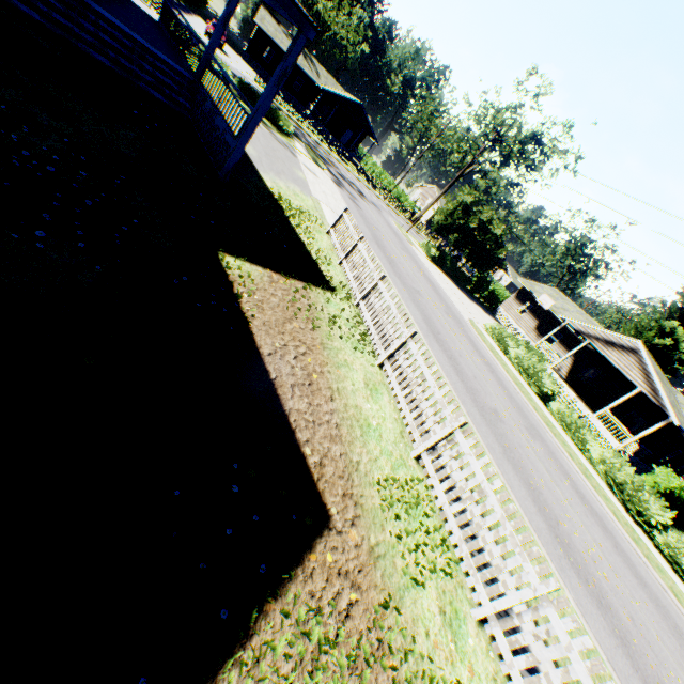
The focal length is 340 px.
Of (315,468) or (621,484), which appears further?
(621,484)

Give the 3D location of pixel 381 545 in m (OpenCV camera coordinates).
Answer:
(0.52, 2.73, 4.59)

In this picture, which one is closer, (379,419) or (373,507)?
(373,507)

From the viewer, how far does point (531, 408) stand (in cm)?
1728

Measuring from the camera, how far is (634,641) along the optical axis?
7.64m

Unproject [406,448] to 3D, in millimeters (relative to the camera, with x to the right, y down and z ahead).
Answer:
(1272, 2092, 6727)

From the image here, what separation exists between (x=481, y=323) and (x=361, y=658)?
87.8 feet

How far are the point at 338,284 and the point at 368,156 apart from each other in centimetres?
6704

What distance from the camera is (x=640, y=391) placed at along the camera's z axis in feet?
83.9

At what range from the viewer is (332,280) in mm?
10289

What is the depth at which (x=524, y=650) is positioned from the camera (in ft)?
16.2

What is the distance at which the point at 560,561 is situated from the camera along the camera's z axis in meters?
7.91

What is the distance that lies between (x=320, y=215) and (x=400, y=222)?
2729cm

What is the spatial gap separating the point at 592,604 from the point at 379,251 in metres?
16.0

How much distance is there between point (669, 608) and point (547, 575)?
8321mm

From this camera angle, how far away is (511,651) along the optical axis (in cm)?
474

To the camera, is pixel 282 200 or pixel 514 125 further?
pixel 514 125

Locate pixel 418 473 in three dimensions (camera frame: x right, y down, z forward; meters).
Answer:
(1.43, 2.46, 6.39)

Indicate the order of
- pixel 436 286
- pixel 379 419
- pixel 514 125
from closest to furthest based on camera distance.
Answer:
1. pixel 379 419
2. pixel 436 286
3. pixel 514 125

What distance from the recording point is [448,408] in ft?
21.3

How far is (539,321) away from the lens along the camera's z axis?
3622 cm

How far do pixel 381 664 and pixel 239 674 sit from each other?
160cm

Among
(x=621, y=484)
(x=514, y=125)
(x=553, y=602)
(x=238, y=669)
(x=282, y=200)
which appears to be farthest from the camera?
(x=514, y=125)
